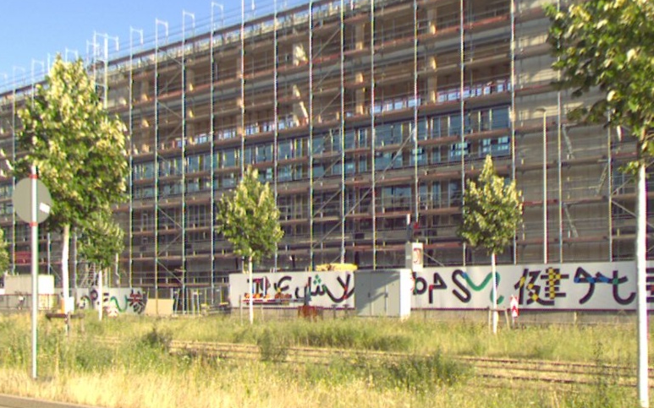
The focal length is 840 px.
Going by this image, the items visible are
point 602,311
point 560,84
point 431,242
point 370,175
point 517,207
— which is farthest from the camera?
point 370,175

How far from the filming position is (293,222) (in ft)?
183

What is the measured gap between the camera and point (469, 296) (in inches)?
1640

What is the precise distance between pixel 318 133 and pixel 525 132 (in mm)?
14849

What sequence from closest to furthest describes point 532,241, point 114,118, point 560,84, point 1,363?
point 560,84, point 1,363, point 114,118, point 532,241

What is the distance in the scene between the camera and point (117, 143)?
48.9 ft

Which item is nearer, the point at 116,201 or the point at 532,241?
the point at 116,201

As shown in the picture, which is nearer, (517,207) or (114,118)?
(114,118)

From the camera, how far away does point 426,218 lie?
2016 inches

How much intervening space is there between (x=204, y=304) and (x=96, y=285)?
1868 centimetres

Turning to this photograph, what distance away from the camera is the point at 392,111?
196 ft

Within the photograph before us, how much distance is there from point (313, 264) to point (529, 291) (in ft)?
65.1

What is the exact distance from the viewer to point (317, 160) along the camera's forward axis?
54916mm

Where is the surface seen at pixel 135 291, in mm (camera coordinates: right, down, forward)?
(-14130, 6296, 61413)

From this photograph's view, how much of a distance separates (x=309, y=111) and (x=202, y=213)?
11.0 metres

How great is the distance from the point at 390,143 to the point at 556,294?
17.7m

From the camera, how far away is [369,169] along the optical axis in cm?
5441

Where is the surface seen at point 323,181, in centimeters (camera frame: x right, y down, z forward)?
(-26, -146, 5659)

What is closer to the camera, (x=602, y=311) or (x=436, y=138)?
(x=602, y=311)

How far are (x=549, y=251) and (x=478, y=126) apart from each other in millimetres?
8262

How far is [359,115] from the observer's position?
55.5 metres

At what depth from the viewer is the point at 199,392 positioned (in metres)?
9.91

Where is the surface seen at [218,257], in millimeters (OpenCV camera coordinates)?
(-8054, 3852, 62185)
